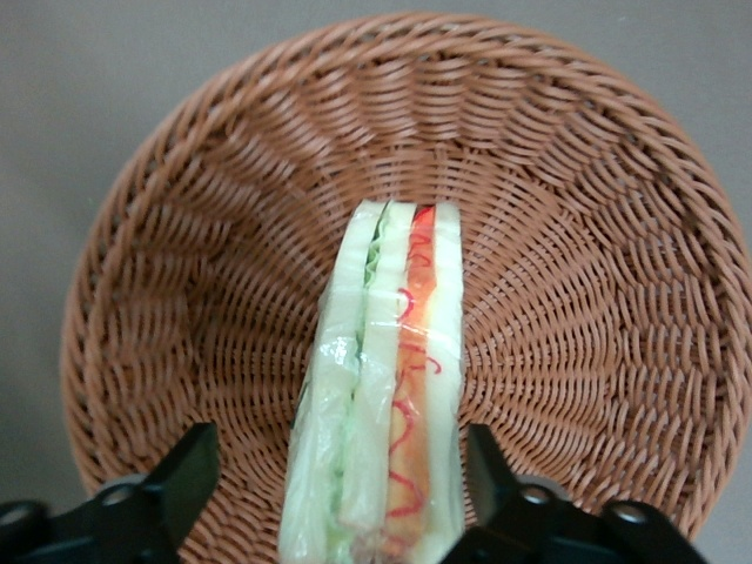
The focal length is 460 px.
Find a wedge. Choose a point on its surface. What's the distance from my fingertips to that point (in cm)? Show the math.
Where the fingertips would meet: at (345, 434), depth ~ 16.3 cm
Wedge: at (341, 494), depth ~ 12.2 cm
Ahead = object depth - fingertip depth = 12.2 - 16.3 = -4.1 cm
Right of the fingertips ~ 0.2 cm
Down from the fingertips ~ 0.3 cm
Distance = sqrt(ahead**2 + right**2 + down**2) = sqrt((-4.1)**2 + 0.2**2 + 0.3**2) = 4.1 cm
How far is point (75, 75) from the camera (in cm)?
21.2
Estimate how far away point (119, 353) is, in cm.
19.1
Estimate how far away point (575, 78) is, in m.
0.176
